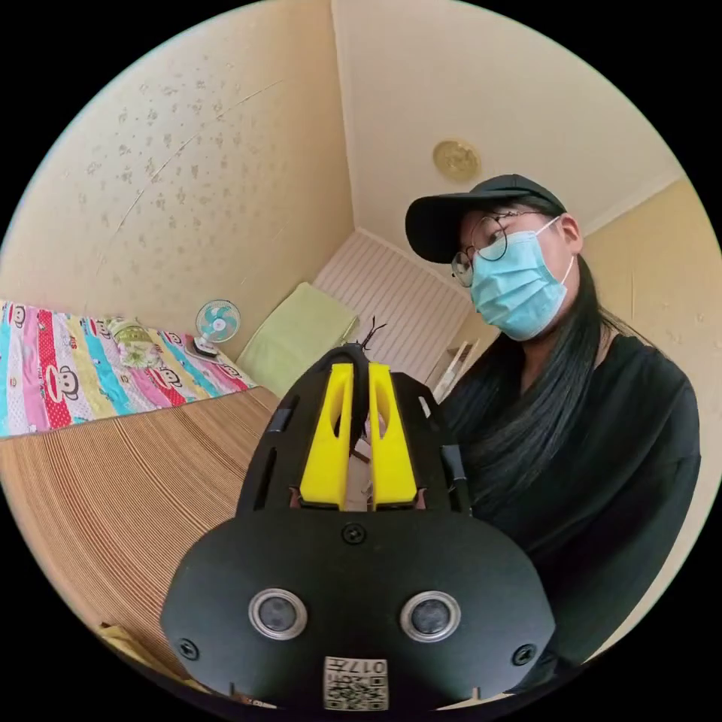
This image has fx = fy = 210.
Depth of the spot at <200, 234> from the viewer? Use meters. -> 0.97 meters.
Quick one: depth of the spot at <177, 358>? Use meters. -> 1.07 meters.
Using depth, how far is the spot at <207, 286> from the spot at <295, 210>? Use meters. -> 1.05 meters.
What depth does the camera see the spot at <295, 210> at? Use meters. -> 1.58 meters.
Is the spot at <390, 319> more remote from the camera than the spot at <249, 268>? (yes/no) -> Yes.
